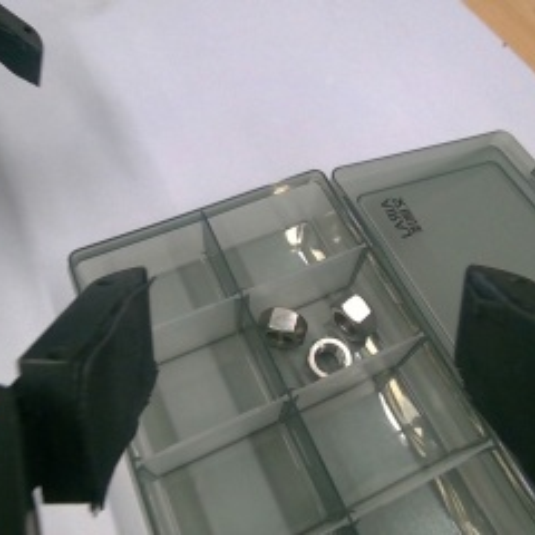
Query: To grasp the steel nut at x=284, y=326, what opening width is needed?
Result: Approximately 0.8 inches.
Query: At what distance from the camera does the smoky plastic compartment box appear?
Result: Approximately 8.7 inches.
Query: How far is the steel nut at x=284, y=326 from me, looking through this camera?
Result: Approximately 9.1 inches.
